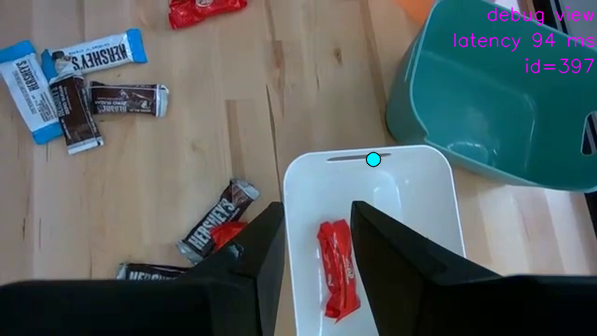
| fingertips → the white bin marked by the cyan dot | 16.8 centimetres |
